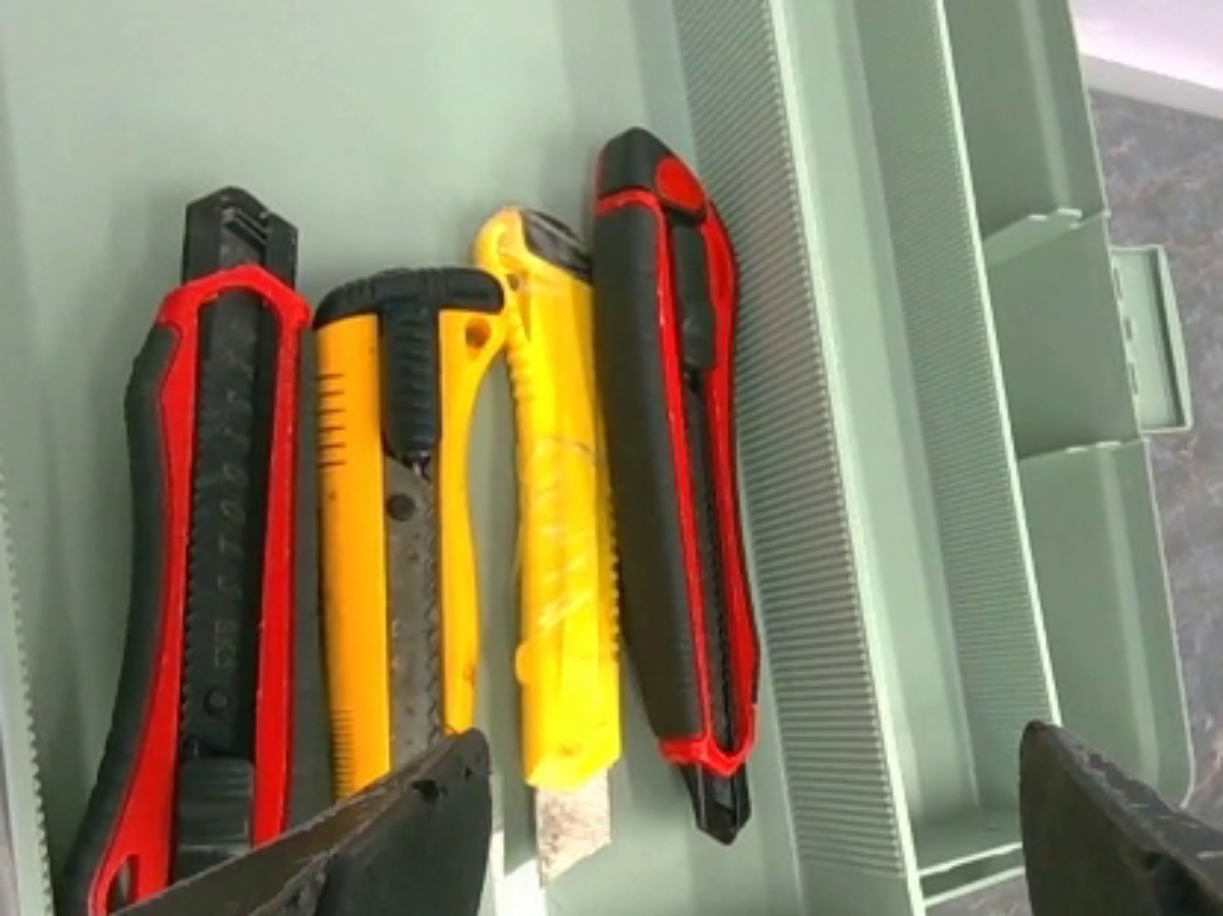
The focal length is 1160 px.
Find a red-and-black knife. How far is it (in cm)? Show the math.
Pixel: (664, 254)
Endpoints: (654, 138), (696, 817)
Apparent span = √((696 − 654)² + (817 − 138)²) = 680 px
True span ≈ 15.3 cm
Depth = focal length × true span / apparent span = 1160 × 15.3 / 680 = 26.1 cm
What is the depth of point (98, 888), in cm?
19.6
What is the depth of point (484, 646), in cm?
24.6
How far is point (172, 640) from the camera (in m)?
0.206
